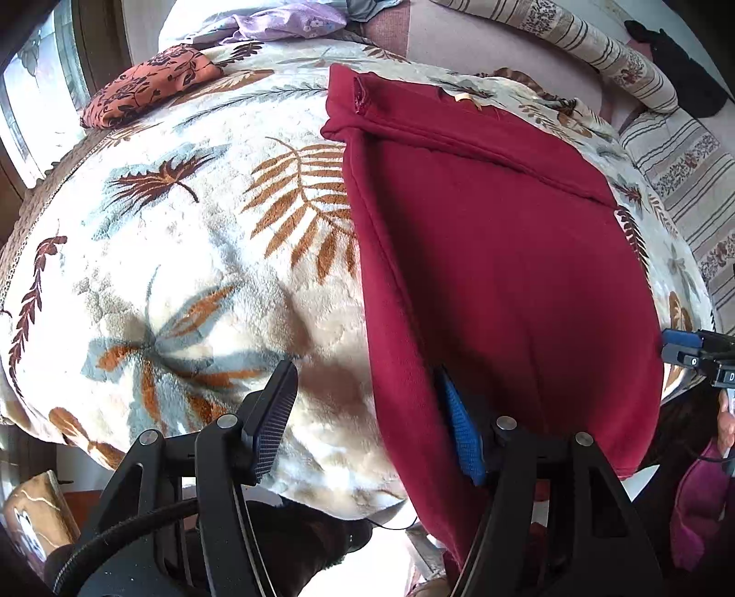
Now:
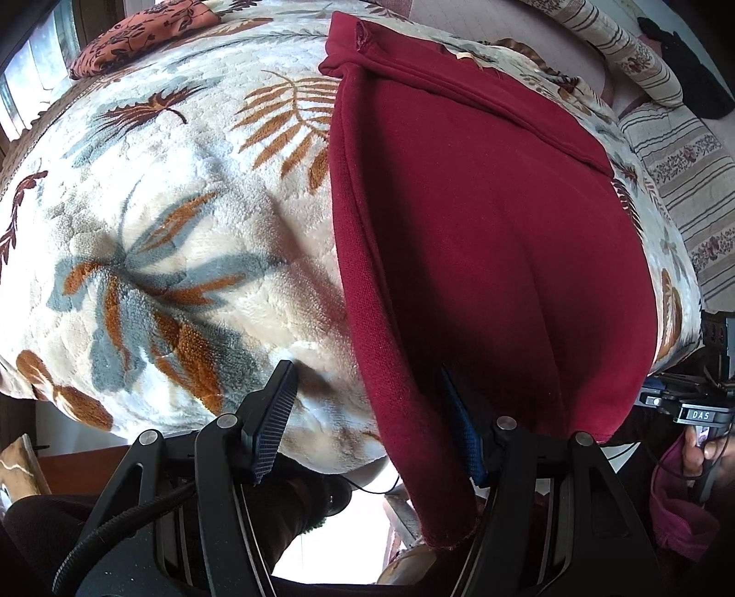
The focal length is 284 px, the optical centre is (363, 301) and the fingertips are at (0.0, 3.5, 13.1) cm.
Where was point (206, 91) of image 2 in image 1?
[213, 162]
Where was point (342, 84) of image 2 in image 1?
[344, 152]
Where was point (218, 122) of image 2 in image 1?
[228, 203]
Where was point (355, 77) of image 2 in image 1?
[356, 144]
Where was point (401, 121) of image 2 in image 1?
[403, 192]
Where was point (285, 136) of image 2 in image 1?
[293, 220]
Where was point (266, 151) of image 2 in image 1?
[276, 237]
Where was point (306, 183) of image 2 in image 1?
[314, 272]
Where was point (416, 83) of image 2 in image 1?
[416, 141]
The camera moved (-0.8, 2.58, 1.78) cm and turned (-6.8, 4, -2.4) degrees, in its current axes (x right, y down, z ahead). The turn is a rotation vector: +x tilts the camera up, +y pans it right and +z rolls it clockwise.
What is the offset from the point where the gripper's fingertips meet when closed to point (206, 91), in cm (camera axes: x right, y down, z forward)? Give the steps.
Match in image 1: (213, 162)
Lens distortion: too large to triangulate
Depth ≈ 16.3 cm
Right of the camera ≈ -13.4 cm
Down from the camera ≈ -17.9 cm
Offset = (right, down, depth) - fingertips = (-13.4, -17.9, 16.3) - (0.0, 3.5, 13.1) = (-13.4, -21.4, 3.2) cm
Between the fingers? no
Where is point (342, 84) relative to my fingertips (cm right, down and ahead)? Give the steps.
Match in image 1: (344, 152)
Lens distortion: too large to triangulate
Depth ≈ 16.8 cm
Right of the camera ≈ -1.6 cm
Down from the camera ≈ -16.4 cm
Offset = (right, down, depth) - fingertips = (-1.6, -16.4, 16.8) - (0.0, 3.5, 13.1) = (-1.6, -19.9, 3.7) cm
Between the fingers? no
